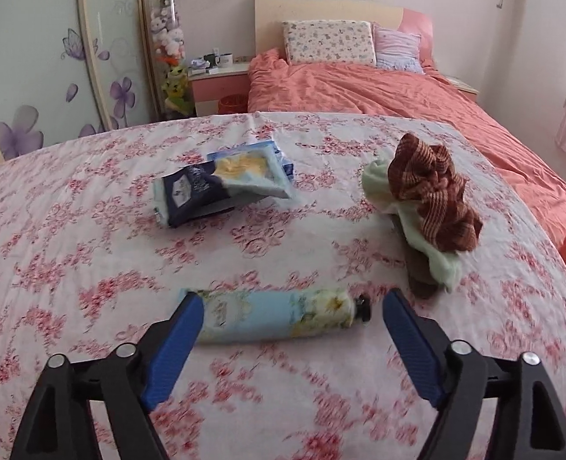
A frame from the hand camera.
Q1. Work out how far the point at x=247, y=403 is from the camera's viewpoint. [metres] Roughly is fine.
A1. around 0.12 meters

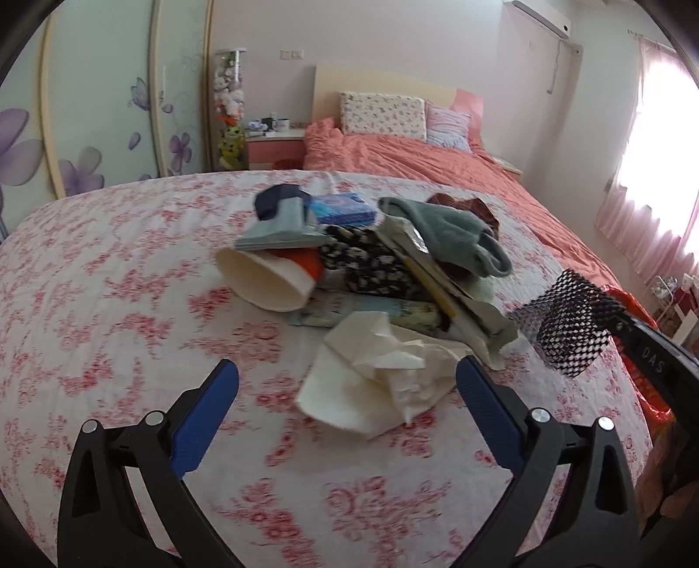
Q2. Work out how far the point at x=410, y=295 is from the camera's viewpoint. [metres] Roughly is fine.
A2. around 0.20 meters

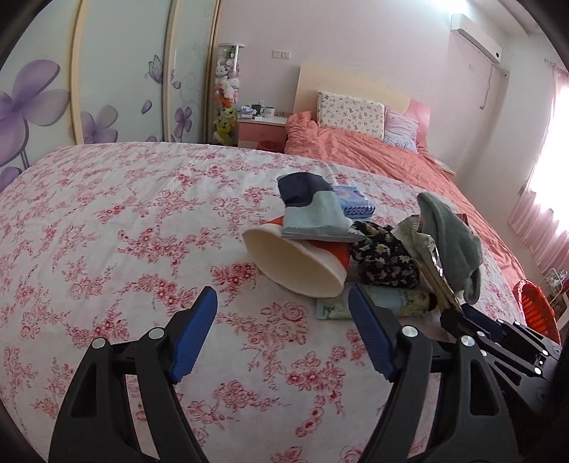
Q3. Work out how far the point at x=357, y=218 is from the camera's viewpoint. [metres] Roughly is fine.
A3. around 0.28 meters

